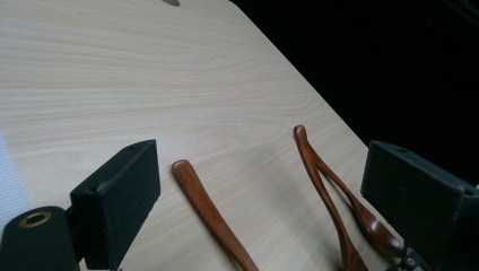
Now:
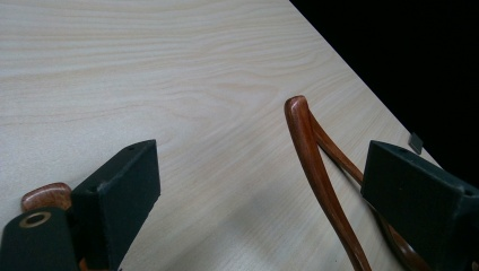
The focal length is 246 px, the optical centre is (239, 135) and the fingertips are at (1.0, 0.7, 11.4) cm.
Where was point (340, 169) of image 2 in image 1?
[327, 179]
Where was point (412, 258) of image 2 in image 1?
[374, 234]
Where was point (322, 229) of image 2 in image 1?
[316, 210]
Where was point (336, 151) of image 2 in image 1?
[324, 167]
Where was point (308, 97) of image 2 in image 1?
[305, 131]
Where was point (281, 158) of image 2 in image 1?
[290, 166]
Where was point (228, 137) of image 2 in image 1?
[257, 150]
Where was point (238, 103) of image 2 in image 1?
[261, 131]
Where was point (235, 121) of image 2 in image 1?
[260, 141]
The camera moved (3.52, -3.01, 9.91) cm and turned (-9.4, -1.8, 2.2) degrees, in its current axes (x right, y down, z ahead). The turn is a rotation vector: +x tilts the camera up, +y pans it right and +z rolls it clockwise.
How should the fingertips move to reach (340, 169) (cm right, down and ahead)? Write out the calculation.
Match in image 1: (327, 179)
Lens distortion: small
Without the rotation = (327, 179) rotated by (9.4, 1.8, -2.2) degrees = (335, 135)
Shift in y = 135 - 169 = -34 px
Pixels from centre = 135 - 135 = 0 px
Depth = (focal length * move down - pixels from centre * move ahead) / shift = (246 * (-3.01) - 0 * 9.91) / (-34) = (-740.46 - 0) / (-34) = -740.46 / (-34) = 21.8 cm
Right of the camera = (x - centre x) * depth / focal length = (340 - 239) * 21.8 / 246 = 9.0 cm
Down from the camera = (y - centre y) * depth / focal length = (169 - 135) * 21.8 / 246 = 3.0 cm
From the fingertips = (right, down, depth) - fingertips = (9.0, 3.0, 21.8) - (1.0, 0.7, 11.4) = (8.0, 2.3, 10.4) cm
Between the fingers? no
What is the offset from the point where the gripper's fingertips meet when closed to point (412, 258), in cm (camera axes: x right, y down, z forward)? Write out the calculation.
Match in image 1: (374, 234)
Lens distortion: small
Without the rotation = (374, 234) rotated by (9.4, 1.8, -2.2) degrees = (380, 186)
Shift in y = 186 - 258 = -72 px
Pixels from centre = 186 - 135 = 51 px
Depth = (focal length * move down - pixels from centre * move ahead) / shift = (246 * (-3.01) - 51 * 9.91) / (-72) = (-740.46 - 505.41) / (-72) = -1245.87 / (-72) = 17.3 cm
Right of the camera: about 12.4 cm
Down from the camera: about 8.8 cm
From the fingertips = (right, down, depth) - fingertips = (12.4, 8.8, 17.3) - (1.0, 0.7, 11.4) = (11.4, 8.1, 5.9) cm
Between the fingers? no
